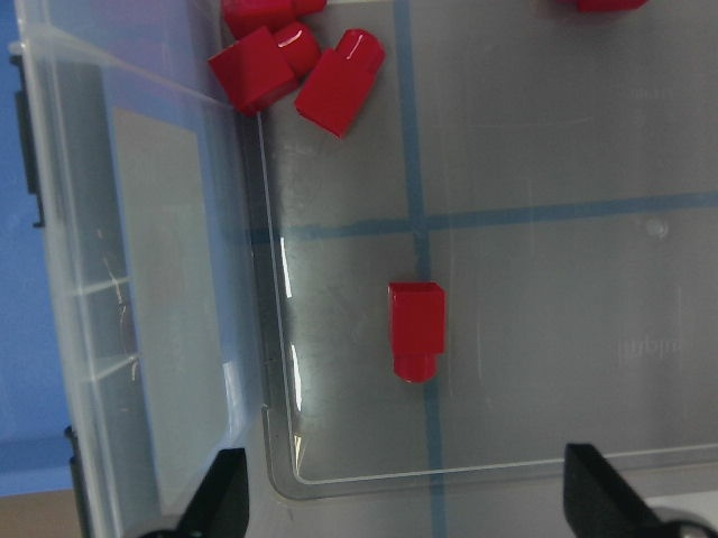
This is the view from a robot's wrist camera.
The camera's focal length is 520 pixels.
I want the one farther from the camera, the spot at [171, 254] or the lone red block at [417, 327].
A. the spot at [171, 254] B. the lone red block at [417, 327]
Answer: B
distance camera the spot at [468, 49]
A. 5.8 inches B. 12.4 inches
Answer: B
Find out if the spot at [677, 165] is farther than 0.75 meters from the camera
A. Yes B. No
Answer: B
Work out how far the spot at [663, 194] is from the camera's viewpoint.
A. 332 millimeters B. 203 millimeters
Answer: A
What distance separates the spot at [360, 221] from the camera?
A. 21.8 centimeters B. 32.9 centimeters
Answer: B
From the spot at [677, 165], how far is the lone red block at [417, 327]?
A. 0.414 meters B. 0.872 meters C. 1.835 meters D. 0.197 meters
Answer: D
